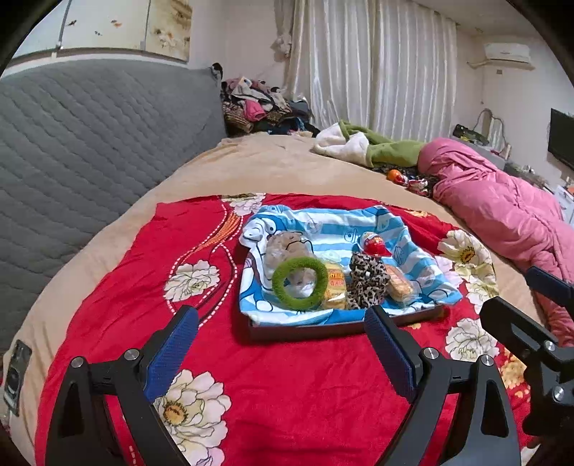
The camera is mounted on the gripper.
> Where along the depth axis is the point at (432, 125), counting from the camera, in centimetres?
Somewhere near 208.1 cm.
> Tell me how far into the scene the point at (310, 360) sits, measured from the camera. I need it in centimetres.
Looks like 24.7 cm.
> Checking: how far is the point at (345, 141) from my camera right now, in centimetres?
I'd estimate 101.1 cm.
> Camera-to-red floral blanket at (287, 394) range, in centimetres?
I'd say 20.9 cm.
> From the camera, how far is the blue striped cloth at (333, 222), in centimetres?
Roughly 43.7 cm from the viewpoint.
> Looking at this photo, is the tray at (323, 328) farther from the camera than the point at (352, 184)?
No.
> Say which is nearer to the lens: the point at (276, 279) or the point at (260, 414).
The point at (260, 414), I think.
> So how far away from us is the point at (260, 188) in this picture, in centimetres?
Roughly 65.7 cm from the viewpoint.
